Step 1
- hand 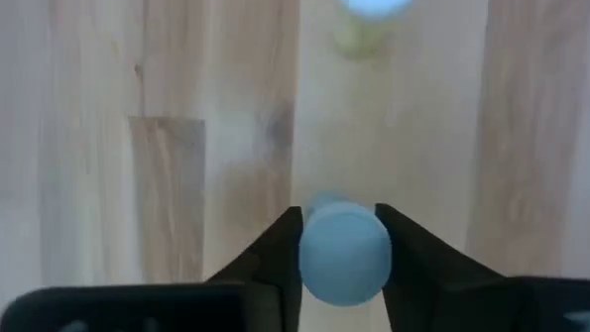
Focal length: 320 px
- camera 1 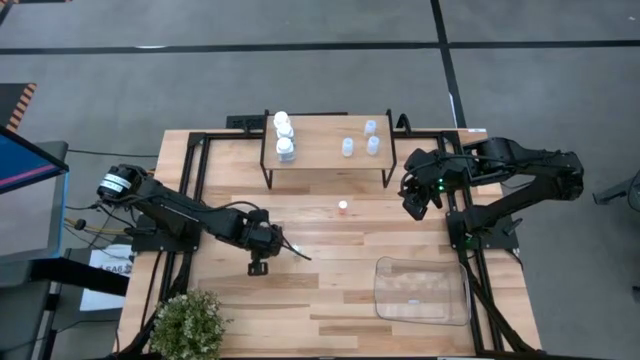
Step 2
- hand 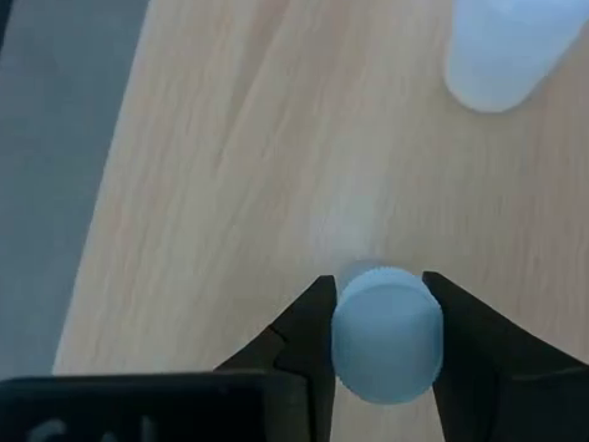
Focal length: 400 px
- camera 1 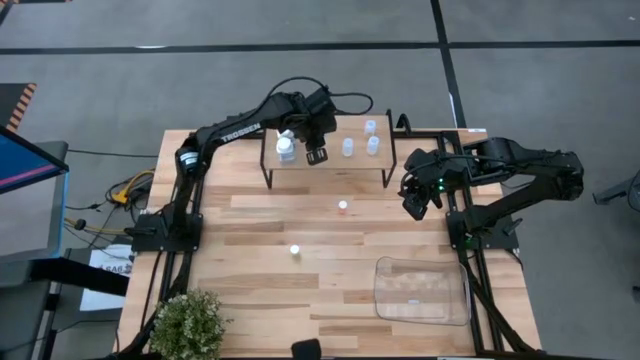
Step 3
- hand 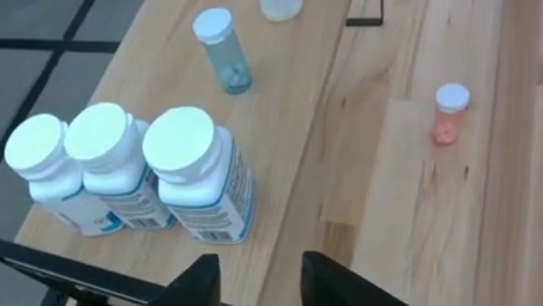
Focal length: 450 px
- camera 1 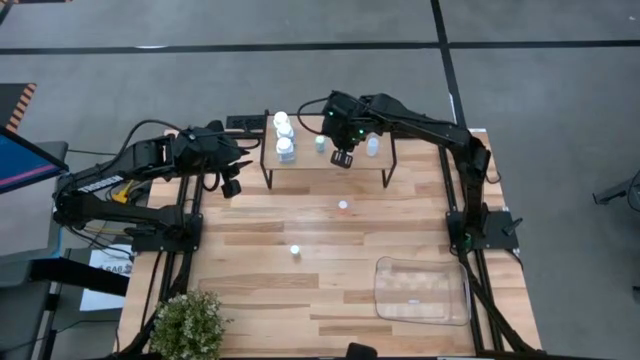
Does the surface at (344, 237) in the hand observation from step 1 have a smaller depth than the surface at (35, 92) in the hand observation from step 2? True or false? True
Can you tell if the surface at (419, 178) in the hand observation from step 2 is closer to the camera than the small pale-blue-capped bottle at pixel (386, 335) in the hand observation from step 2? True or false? False
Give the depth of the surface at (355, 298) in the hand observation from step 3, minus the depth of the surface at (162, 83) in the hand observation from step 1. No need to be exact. -8cm
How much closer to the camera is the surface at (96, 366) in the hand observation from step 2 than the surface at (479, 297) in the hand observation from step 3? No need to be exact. 20cm
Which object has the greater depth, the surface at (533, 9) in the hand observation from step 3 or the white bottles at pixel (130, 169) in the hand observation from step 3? The surface at (533, 9) in the hand observation from step 3
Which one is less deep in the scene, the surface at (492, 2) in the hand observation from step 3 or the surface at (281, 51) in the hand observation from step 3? The surface at (281, 51) in the hand observation from step 3
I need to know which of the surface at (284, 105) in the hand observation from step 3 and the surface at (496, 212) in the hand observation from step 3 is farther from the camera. The surface at (496, 212) in the hand observation from step 3
